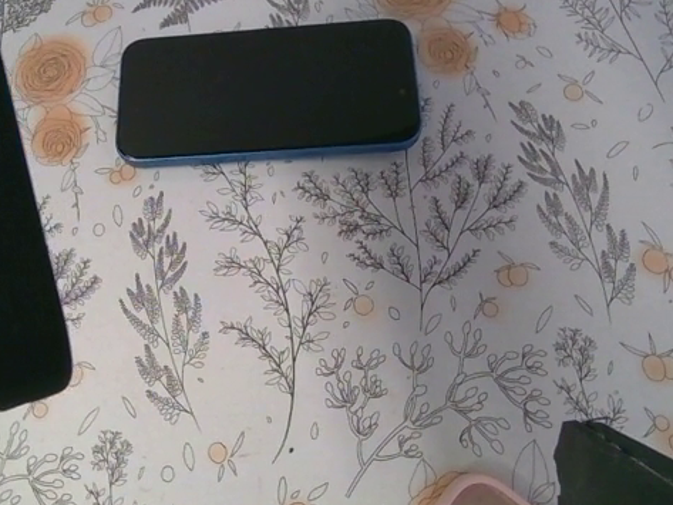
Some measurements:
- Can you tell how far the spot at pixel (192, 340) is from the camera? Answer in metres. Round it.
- 0.27 metres.
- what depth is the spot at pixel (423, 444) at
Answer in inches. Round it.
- 10 inches.
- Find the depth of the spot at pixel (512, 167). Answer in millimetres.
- 299 millimetres.
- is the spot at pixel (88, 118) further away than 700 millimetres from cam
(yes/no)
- No.
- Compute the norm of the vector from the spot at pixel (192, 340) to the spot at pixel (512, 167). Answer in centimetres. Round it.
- 17 centimetres.
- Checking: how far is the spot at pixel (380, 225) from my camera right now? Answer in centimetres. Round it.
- 29 centimetres.
